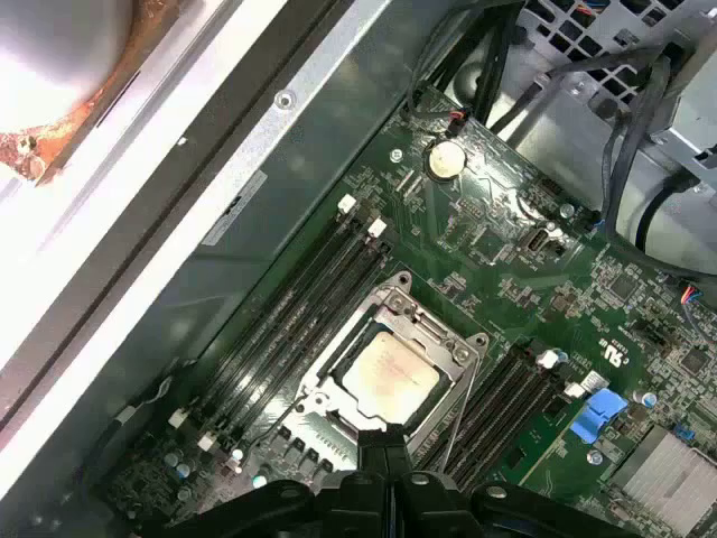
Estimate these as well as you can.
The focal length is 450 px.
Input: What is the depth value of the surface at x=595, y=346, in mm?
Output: 243
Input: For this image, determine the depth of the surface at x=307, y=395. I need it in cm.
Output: 24.4
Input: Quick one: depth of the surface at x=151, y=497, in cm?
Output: 25.0
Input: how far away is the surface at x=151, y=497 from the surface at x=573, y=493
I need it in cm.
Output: 23.5
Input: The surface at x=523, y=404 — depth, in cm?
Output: 24.1
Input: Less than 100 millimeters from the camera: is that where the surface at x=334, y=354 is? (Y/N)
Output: N.
